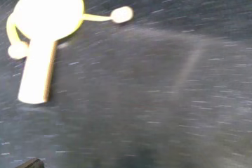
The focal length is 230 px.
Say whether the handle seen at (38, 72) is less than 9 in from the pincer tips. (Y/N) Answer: Y.
